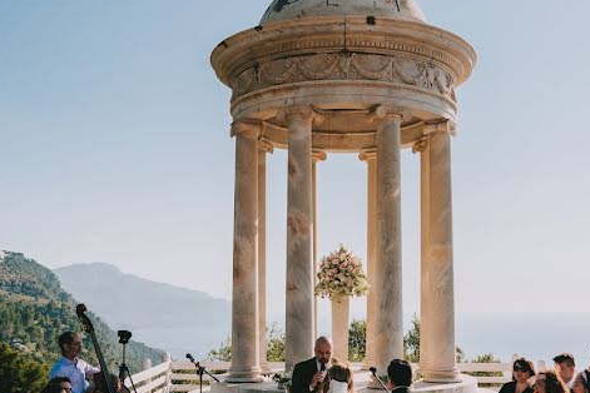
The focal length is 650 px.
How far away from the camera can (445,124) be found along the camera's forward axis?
58.6ft

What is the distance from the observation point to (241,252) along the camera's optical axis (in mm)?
17952

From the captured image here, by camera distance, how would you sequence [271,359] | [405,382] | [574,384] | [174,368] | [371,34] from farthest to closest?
[271,359], [174,368], [371,34], [574,384], [405,382]

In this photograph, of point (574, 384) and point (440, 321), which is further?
point (440, 321)

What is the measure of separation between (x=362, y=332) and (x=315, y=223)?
17105 millimetres

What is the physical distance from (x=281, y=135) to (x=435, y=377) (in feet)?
30.2

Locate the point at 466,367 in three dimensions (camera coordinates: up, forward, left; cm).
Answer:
(-595, 2223, -600)

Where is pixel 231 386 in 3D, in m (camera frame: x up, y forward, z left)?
(-4.81, 16.51, 1.60)

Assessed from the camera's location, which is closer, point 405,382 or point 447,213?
point 405,382

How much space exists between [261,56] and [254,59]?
24cm

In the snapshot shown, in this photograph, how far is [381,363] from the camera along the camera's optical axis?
1637 cm

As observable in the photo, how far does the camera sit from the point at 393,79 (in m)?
16.7

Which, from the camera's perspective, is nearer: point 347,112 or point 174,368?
point 347,112

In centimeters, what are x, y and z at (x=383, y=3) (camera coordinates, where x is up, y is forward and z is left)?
(525, 1789, -244)

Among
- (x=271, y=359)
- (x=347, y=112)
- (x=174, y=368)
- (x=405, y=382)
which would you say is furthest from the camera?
(x=271, y=359)

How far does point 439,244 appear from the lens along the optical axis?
56.9 ft

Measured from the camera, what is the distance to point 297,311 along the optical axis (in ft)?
54.3

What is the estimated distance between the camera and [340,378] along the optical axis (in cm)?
900

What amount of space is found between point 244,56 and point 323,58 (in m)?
2.33

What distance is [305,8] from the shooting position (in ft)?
58.7

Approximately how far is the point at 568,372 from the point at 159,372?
575 inches

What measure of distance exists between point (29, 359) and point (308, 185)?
64.1 m

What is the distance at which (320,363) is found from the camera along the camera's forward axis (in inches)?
517
